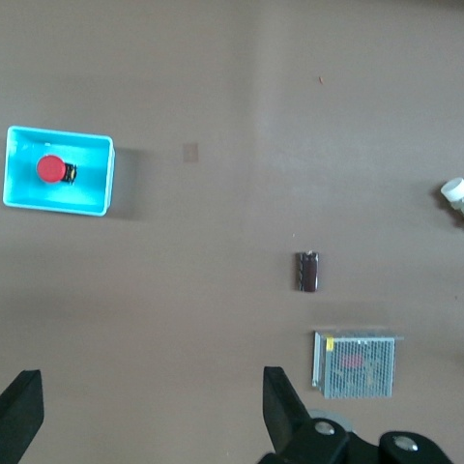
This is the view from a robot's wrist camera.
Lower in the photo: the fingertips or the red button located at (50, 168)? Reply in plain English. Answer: The fingertips are lower in the photo.
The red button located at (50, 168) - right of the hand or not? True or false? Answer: False
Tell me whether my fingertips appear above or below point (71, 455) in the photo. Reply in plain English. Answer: The fingertips appear above point (71, 455) in the photo.
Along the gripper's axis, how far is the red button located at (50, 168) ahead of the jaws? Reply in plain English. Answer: Depth-wise, along the approach, the red button located at (50, 168) lies in front of the fingers by 36.2 cm.
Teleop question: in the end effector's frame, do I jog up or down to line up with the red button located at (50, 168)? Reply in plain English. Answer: To aim directly at the red button located at (50, 168), the end effector must shift, in its own frame, up.
